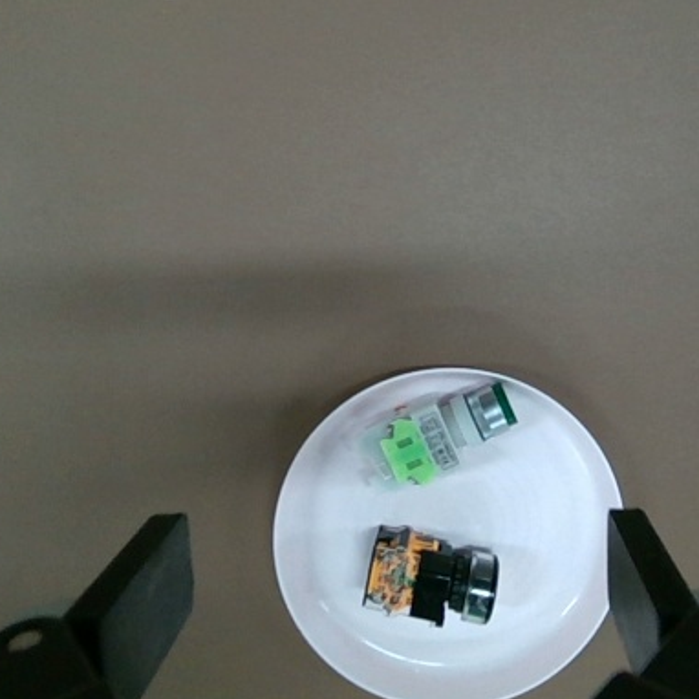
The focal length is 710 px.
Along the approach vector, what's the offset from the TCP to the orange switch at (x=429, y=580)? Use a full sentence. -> Along the tool axis, the orange switch at (x=429, y=580) sits beyond the tool tip by 7.2 inches.
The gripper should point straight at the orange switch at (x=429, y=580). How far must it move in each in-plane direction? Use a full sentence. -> Aligning the claw with the orange switch at (x=429, y=580) in the gripper's own frame takes 0.2 inches to the right and 4.8 inches down.
